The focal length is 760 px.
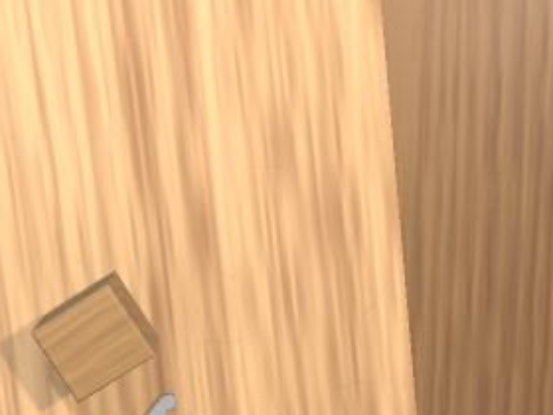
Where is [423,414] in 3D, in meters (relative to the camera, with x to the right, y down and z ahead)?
(0.058, 0.084, 0.320)

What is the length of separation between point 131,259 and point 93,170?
3.9cm

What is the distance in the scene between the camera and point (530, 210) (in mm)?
312

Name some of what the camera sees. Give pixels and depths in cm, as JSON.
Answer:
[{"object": "block", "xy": [95, 336], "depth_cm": 27.5}]

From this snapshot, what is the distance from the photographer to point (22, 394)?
30.1cm

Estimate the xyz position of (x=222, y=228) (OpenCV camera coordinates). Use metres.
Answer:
(-0.022, 0.008, 0.299)

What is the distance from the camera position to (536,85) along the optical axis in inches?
12.04

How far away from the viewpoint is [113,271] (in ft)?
0.967

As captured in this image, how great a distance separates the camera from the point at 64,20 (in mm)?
282

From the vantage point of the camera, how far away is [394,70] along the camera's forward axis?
30.0 cm

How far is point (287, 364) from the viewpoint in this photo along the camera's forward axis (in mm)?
309

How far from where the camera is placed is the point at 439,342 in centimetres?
31.6

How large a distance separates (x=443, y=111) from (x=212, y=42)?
0.307 ft
